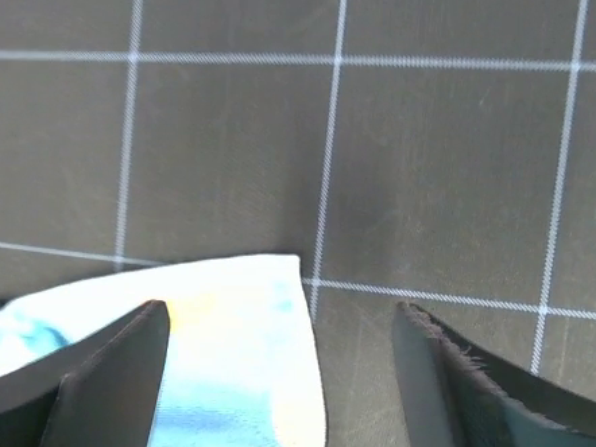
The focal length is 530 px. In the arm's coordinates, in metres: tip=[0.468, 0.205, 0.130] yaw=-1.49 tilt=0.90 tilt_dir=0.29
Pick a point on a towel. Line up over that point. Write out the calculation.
Towel: at (236, 444)
Spot straight below the gripper: (340, 288)
Gap right in the image ≈ -0.050 m
Gap up in the image ≈ -0.078 m
Image right, in the arm's axes = (cos(yaw), sin(yaw)) = (cos(-1.49), sin(-1.49)) = (0.081, -0.997)
Image up, in the arm's axes = (-sin(yaw), cos(yaw)) = (0.997, 0.081)
Move = gap right * image right + gap up * image up = -0.050 * (0.081, -0.997) + (-0.078) * (0.997, 0.081) = (-0.082, 0.044) m
New position = tip + move = (0.468, 0.205) + (-0.082, 0.044) = (0.386, 0.249) m
Distance to move = sqrt((-0.082)^2 + 0.044^2) = 0.093 m
Already lined up (within 0.02 m)? 0.093 >= 0.02, so no
